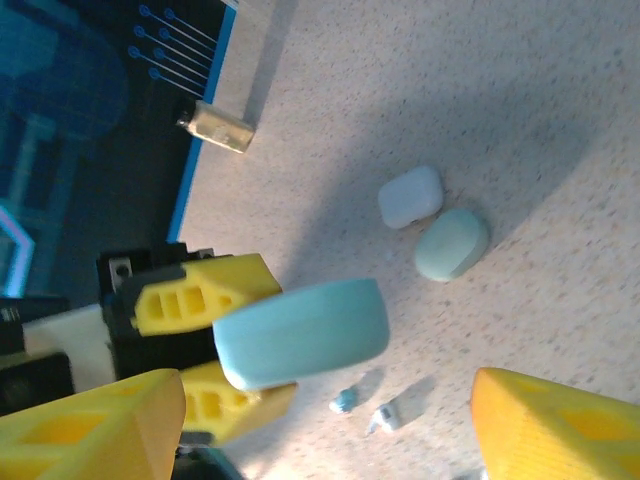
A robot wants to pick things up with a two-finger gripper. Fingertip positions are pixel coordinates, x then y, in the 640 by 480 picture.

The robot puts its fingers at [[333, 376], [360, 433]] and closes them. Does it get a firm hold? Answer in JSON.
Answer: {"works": true}

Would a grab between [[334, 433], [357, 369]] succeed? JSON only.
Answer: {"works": true}

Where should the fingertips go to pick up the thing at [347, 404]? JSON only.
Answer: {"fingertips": [[336, 385], [355, 424]]}

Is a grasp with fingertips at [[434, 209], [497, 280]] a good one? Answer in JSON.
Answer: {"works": true}

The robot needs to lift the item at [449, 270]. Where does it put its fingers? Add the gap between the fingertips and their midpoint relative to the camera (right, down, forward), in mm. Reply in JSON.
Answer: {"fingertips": [[453, 300], [459, 199]], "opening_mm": 81, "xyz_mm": [107, 4, 308]}

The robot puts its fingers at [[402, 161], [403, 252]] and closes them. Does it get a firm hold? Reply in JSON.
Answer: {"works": true}

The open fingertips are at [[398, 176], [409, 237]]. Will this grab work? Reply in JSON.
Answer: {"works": true}

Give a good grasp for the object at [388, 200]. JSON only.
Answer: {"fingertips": [[407, 169], [423, 233]]}

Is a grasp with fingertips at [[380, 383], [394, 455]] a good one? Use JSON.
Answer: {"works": true}

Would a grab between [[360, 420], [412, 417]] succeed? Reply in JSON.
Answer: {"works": false, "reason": "slips"}

